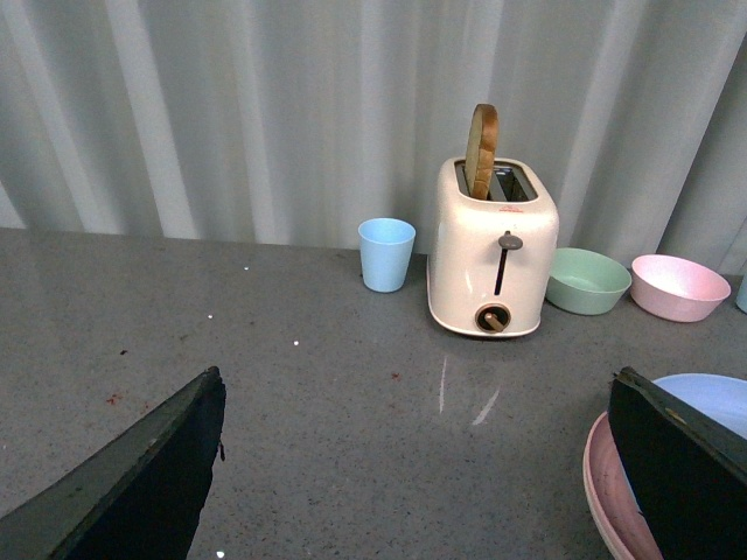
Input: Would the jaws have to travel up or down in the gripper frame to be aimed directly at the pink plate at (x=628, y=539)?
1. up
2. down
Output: 2
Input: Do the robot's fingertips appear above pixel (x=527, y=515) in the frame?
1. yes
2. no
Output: 1
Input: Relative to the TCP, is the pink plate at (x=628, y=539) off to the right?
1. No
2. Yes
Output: 2
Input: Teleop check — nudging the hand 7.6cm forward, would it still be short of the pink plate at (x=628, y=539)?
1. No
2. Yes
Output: 2
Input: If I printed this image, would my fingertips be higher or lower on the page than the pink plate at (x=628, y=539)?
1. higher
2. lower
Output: 1
